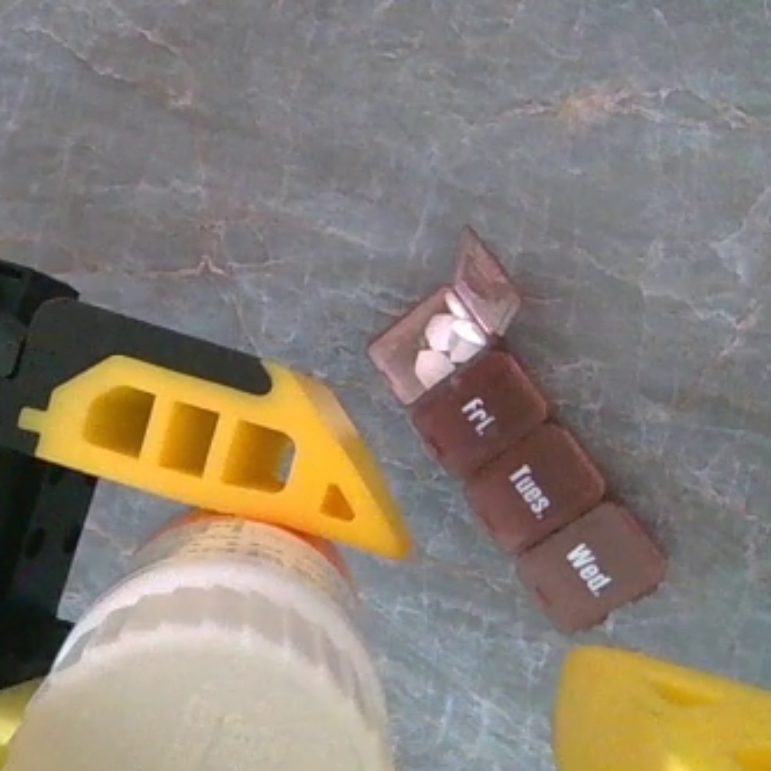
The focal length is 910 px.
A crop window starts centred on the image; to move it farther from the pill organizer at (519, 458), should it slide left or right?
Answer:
Left.
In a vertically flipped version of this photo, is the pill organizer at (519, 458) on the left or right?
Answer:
Right.
